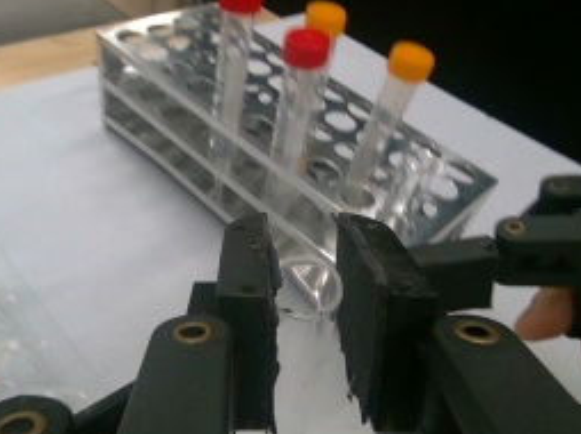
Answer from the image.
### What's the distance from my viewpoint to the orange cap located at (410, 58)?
about 0.239 meters

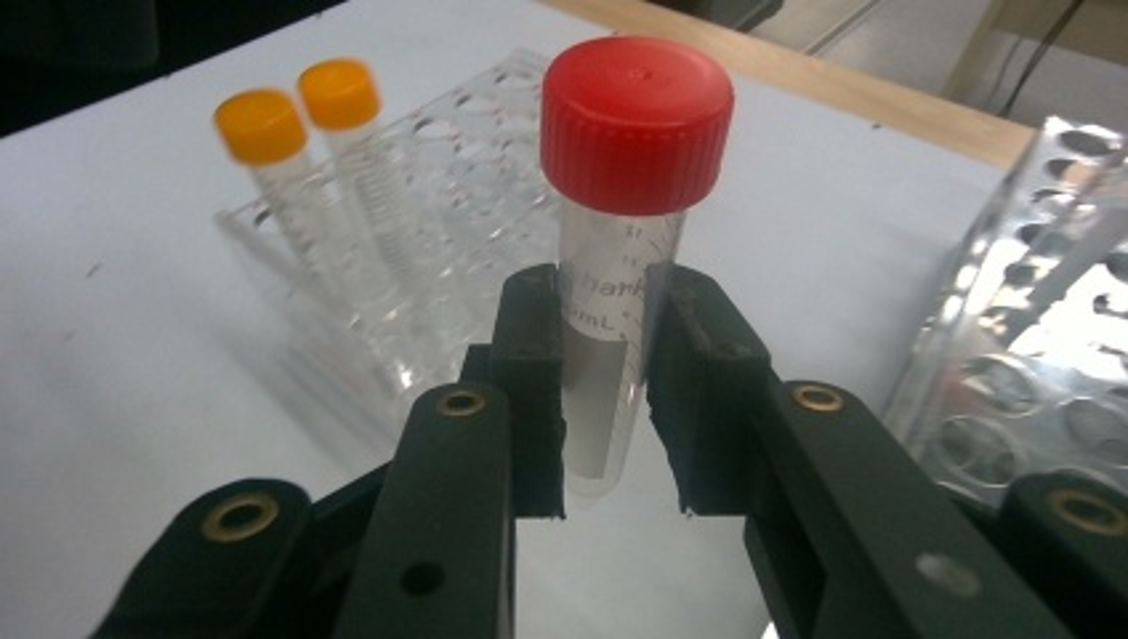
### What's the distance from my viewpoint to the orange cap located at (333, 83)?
about 0.157 meters

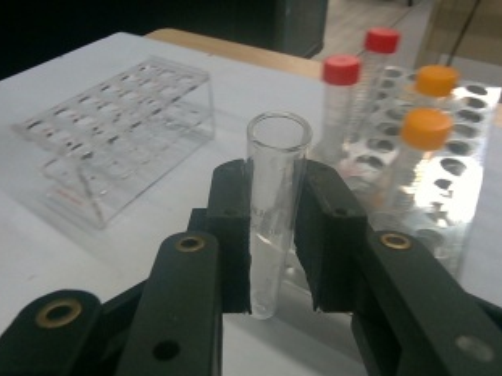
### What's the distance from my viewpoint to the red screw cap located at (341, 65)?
about 0.188 meters

